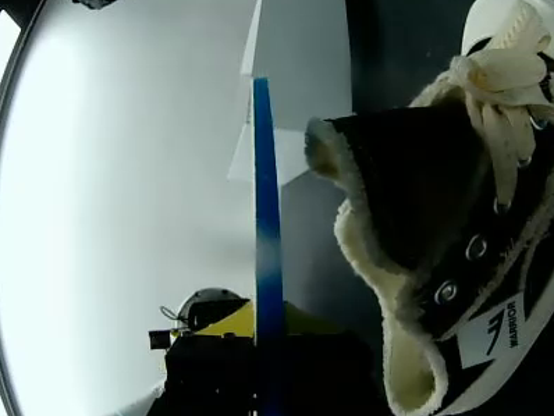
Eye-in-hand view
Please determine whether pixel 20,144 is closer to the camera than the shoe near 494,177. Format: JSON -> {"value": false}
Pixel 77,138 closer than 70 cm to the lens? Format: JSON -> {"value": false}
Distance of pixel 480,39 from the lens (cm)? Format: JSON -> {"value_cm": 9.9}
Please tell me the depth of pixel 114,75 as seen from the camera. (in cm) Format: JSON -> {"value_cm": 147.9}
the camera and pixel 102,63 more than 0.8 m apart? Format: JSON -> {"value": true}
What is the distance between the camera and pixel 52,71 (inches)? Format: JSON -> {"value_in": 54.6}
